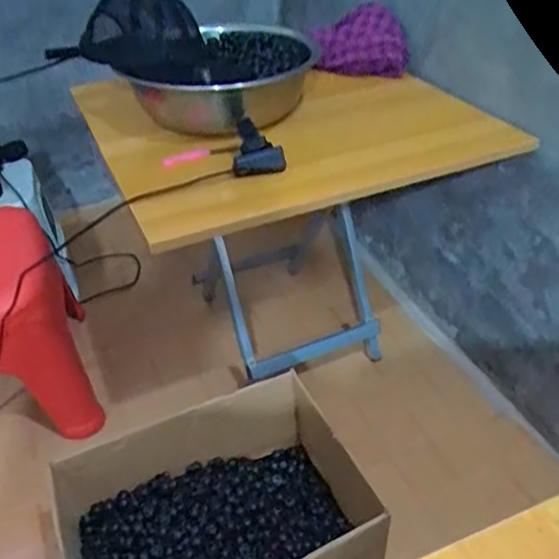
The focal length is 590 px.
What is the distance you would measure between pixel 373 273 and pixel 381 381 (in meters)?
0.352

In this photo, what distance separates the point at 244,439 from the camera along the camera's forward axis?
2.913 ft

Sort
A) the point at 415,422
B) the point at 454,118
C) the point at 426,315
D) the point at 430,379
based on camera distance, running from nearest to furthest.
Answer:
the point at 454,118
the point at 415,422
the point at 430,379
the point at 426,315

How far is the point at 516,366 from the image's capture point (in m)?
1.094

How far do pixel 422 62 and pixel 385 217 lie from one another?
38.2 cm

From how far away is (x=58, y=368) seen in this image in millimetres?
1121

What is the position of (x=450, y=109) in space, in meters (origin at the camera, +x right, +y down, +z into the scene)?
(0.282, -0.281, 0.969)

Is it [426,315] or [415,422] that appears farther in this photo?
[426,315]

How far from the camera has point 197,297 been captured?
1.463 meters

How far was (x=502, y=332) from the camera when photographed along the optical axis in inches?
44.11

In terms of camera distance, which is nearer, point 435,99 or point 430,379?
point 435,99

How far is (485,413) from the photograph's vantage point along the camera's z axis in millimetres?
1107

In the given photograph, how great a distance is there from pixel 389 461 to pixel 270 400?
0.889 feet

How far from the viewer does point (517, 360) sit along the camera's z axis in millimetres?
1087

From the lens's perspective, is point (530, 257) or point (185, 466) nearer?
point (185, 466)

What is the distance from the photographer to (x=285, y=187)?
83.7 cm

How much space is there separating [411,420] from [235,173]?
0.556m

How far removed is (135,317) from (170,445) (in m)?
0.672

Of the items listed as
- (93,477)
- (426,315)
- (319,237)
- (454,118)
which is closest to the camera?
(93,477)

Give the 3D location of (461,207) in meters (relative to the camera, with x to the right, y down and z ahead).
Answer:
(0.355, -0.140, 1.144)

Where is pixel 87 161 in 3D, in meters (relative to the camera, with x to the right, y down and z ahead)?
(-0.584, -0.358, 1.791)

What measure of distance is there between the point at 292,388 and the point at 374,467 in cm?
24.5

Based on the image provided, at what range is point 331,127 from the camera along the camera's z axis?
1.009 metres
